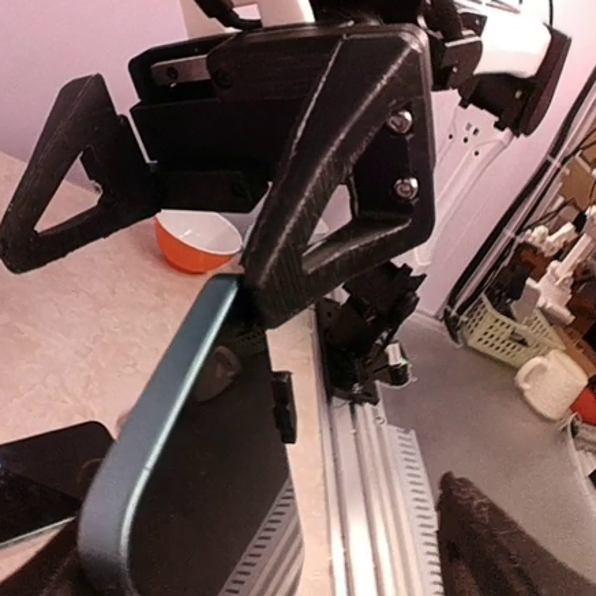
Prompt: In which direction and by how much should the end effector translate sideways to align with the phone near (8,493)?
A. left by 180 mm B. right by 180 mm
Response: A.

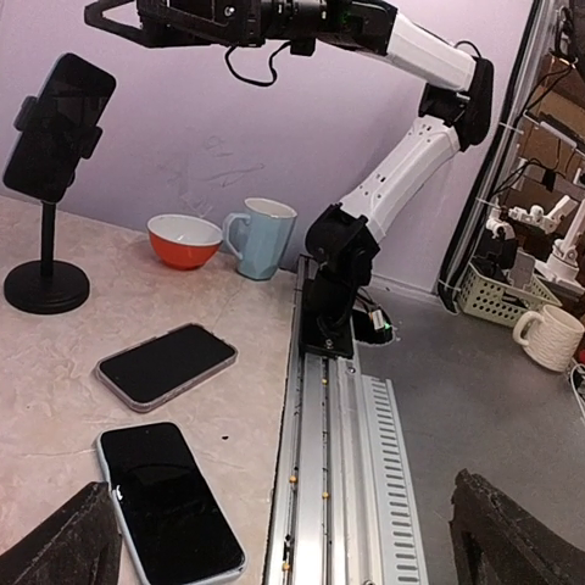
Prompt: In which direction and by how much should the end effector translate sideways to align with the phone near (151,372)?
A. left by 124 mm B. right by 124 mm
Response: A.

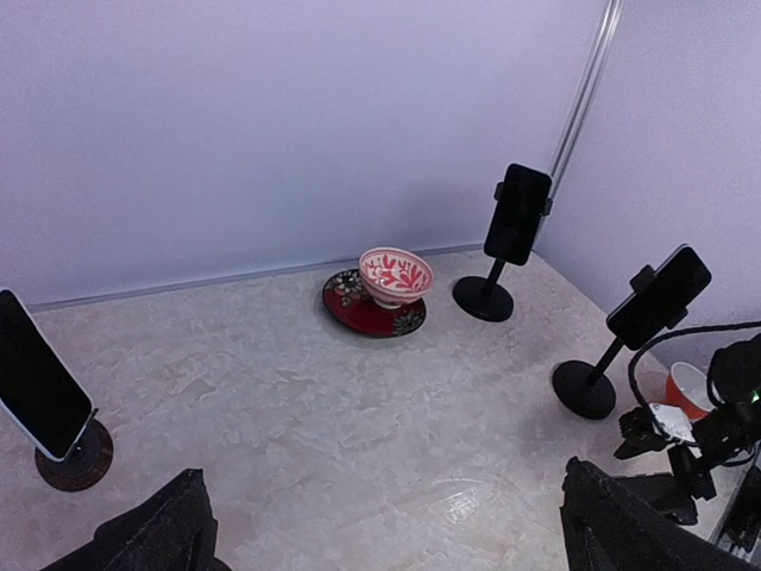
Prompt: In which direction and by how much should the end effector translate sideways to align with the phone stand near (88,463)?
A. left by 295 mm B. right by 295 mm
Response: A.

